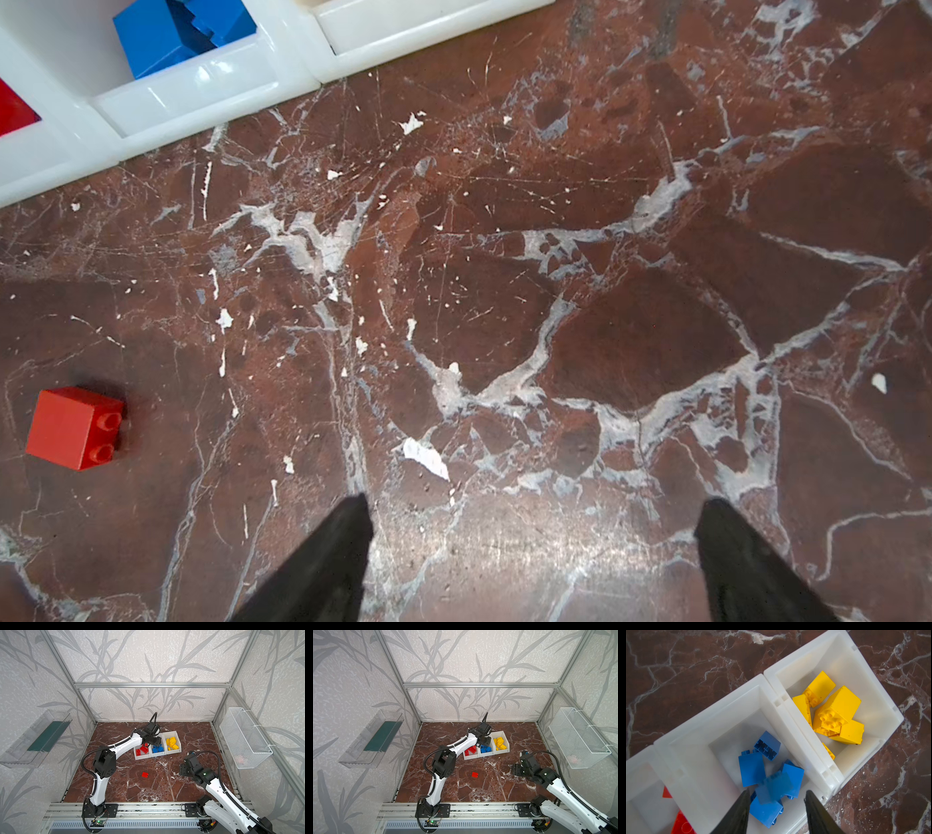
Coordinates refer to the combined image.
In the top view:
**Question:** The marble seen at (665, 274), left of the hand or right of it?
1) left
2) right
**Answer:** 2

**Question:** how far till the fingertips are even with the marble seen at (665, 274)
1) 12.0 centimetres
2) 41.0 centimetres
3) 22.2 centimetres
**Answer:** 1

